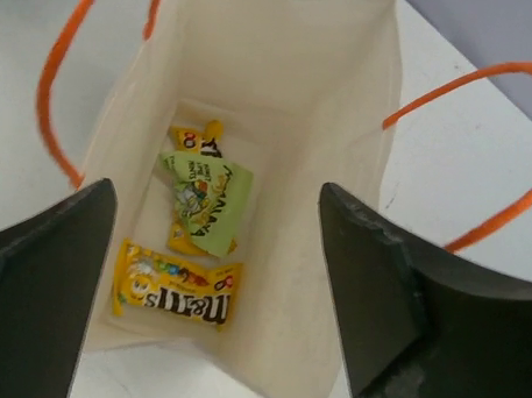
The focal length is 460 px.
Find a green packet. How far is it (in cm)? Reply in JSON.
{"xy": [210, 184], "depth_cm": 42.4}
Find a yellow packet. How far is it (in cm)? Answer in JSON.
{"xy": [150, 279], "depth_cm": 40.2}
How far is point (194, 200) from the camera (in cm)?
42.5
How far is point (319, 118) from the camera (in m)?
0.338
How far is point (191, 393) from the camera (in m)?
0.399
